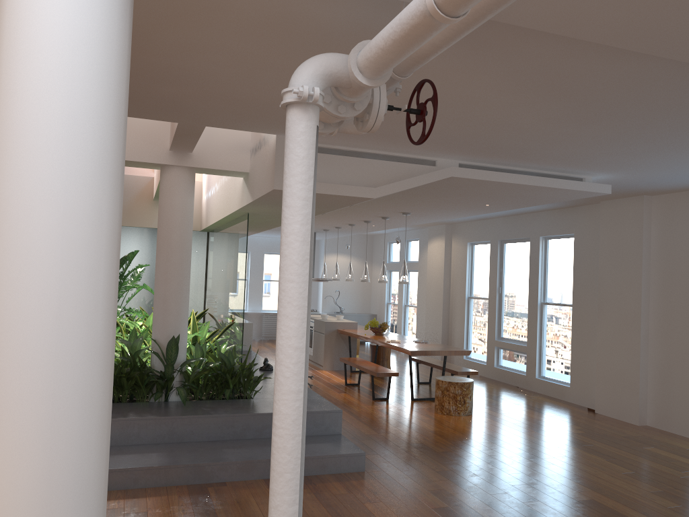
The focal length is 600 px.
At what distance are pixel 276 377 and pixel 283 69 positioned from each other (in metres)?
2.00

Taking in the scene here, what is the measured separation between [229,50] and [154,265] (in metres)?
7.23

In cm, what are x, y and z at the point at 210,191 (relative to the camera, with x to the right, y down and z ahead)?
(-195, -98, 871)

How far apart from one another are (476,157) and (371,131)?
3.24 meters

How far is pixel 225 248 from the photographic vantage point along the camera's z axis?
8060 mm

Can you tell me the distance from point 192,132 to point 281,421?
354 cm

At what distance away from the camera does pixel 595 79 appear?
3.23 m

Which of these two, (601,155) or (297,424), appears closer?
(297,424)

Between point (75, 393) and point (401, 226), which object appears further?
point (401, 226)

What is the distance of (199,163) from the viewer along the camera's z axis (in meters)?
5.68

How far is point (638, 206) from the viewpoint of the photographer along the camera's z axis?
7132 mm

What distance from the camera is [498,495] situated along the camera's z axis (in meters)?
4.48

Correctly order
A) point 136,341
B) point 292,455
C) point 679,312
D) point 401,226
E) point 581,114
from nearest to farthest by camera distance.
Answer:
point 292,455 < point 581,114 < point 136,341 < point 679,312 < point 401,226

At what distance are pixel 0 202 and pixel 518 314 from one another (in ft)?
29.3

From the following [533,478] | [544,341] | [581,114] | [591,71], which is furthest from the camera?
[544,341]

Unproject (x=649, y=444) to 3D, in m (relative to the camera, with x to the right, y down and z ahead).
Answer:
(3.14, 1.91, 6.13)

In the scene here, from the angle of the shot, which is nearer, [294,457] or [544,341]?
[294,457]

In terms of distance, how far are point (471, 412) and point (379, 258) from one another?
788 cm

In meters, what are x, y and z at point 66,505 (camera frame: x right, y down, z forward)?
(-0.68, 0.61, 1.47)

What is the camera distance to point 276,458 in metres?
1.83

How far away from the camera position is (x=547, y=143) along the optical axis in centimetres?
470

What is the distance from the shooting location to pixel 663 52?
2629 mm

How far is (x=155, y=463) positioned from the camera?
441cm
